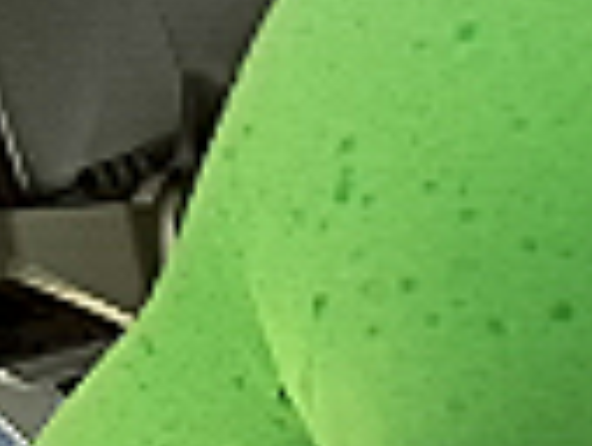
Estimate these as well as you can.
the point at 80,31 observed depth	18.5 inches.
3D distance between the point at 128,24 and the point at 198,135	4.3 inches.
d(the point at 94,121, the point at 52,108)	1.6 inches.
Distance (the point at 80,31, the point at 128,135)	3.4 inches.
camera range to the point at 94,121	19.1 inches.
the point at 198,135 depth from viewpoint	16.7 inches.
the point at 100,184 z-depth	19.6 inches.
